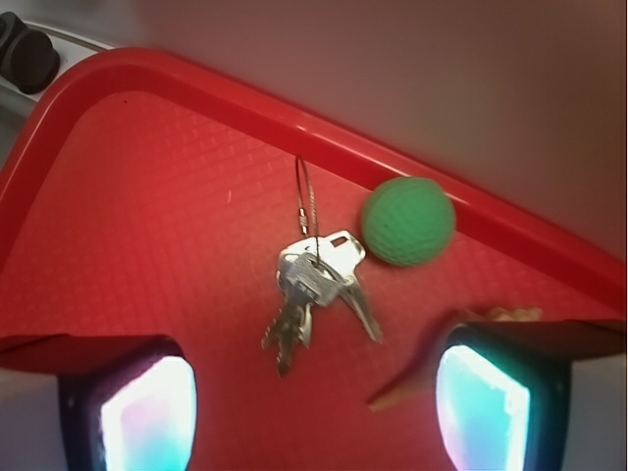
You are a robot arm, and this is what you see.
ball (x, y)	(408, 221)
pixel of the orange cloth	No orange cloth visible.
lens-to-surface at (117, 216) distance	0.17 metres.
